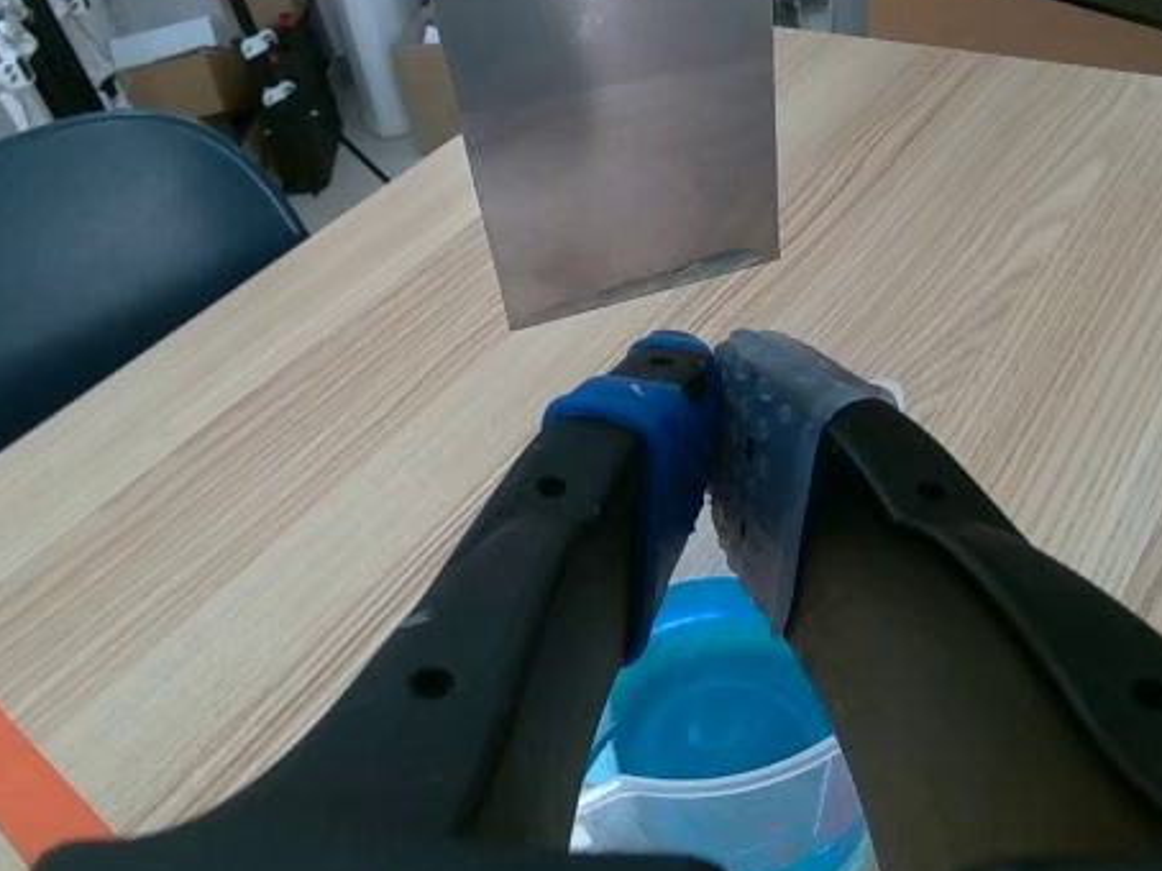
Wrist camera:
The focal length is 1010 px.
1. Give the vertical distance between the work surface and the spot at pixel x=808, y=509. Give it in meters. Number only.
0.166
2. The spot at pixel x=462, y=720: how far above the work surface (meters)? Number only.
0.191
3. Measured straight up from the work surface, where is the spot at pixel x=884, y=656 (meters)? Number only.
0.165
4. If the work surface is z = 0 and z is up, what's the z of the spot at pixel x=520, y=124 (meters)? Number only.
0.198
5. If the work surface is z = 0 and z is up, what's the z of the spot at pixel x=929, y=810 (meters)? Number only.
0.160
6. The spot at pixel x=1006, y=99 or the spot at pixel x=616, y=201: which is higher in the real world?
spot at pixel x=616, y=201
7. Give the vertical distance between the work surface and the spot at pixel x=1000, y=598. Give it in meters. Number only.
0.183
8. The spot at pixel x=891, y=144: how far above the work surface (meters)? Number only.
0.000
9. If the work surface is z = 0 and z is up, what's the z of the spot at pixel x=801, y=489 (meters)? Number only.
0.168
